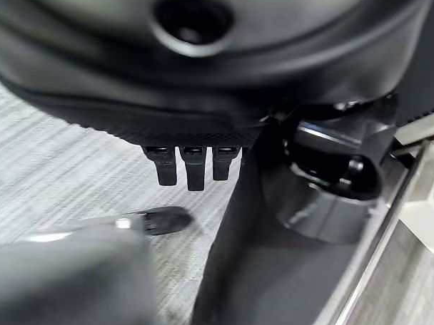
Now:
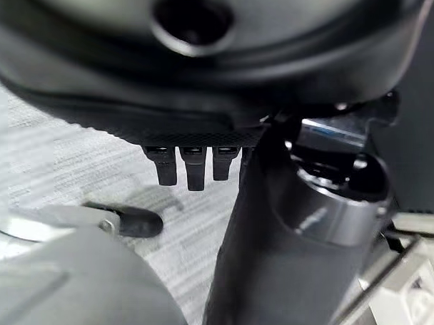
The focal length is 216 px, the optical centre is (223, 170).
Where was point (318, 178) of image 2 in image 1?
on the gripper
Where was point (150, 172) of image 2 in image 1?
hidden
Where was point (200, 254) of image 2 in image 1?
hidden
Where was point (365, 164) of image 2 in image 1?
on the gripper
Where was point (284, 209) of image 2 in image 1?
on the gripper
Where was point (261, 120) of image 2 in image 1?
on the gripper
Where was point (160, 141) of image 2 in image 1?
on the gripper
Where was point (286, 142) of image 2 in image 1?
on the gripper
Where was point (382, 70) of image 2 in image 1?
on the gripper
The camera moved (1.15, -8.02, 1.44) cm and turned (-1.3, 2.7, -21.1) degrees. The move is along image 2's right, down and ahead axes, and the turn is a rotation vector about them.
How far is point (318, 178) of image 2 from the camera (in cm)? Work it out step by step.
Same point in image 1: it moves with the camera, so can't triangulate
Estimated depth ≈ 5.5 cm
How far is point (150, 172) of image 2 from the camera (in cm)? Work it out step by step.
Same point in image 1: hidden, so can't triangulate
Estimated depth ≈ 59.9 cm
